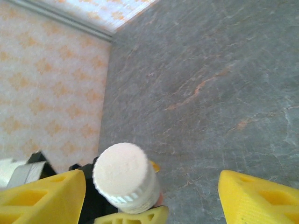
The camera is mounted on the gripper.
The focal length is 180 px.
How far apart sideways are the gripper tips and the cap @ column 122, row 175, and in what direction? left by 2.0 cm
